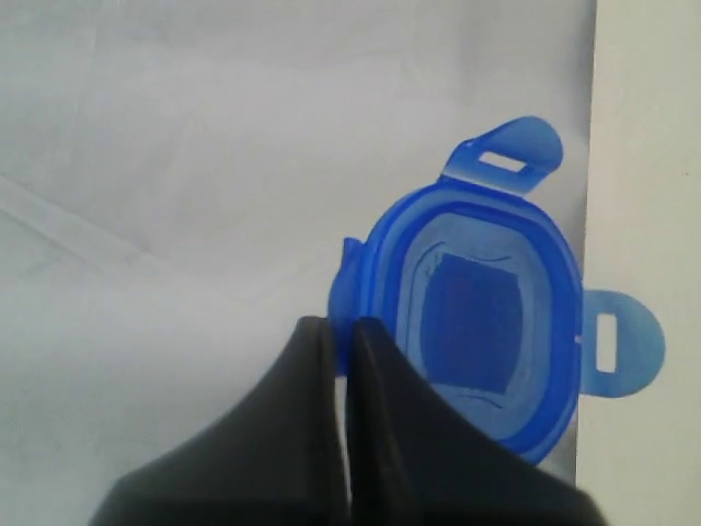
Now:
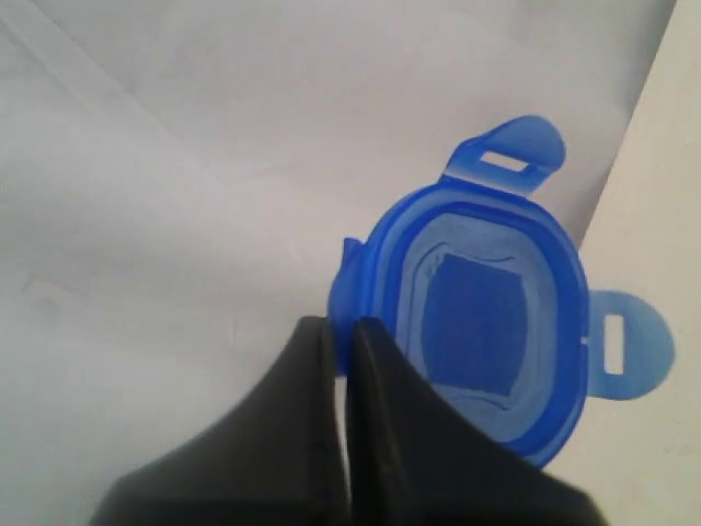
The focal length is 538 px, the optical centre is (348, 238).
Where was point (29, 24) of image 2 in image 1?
[50, 215]
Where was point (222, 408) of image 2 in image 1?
hidden
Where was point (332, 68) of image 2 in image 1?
[314, 174]
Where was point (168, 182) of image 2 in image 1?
[198, 313]
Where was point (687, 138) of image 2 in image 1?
[643, 147]
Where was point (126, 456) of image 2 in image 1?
out of view
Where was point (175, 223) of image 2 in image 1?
[214, 348]
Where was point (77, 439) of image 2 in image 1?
out of view
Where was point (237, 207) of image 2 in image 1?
[264, 318]
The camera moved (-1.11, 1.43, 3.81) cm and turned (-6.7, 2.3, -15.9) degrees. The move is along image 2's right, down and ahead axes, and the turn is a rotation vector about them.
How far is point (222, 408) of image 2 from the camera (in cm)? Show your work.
In image 1: hidden, so can't triangulate
Estimated depth ≈ 43.4 cm
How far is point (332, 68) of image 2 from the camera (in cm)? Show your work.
In image 1: (314, 174)
Lens distortion: small
Corrected for the turn = (314, 174) rotated by (6.7, -2.3, 15.9) degrees = (320, 99)
Shift in y = 99 - 68 = 31 px
Pixels from centre = 99 - 238 = -139 px
Depth = (focal length * move down - pixels from centre * move ahead) / shift = (538 * 1.43 - (-139) * 3.81) / 31 = (769.34 - (-529.59)) / 31 = 1298.93 / 31 = 41.9 cm
